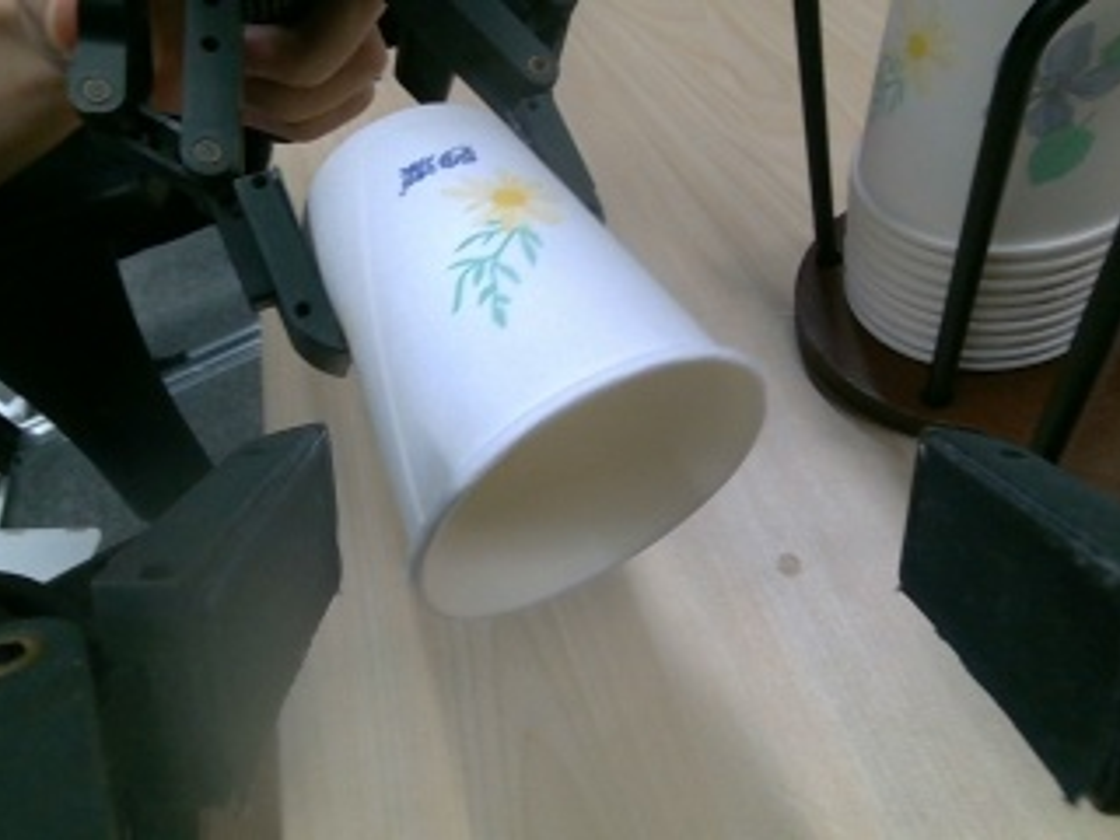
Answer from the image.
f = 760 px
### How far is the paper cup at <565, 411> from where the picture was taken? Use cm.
roughly 9.9 cm

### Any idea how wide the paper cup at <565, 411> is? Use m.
roughly 0.050 m

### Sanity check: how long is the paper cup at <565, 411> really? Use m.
roughly 0.092 m

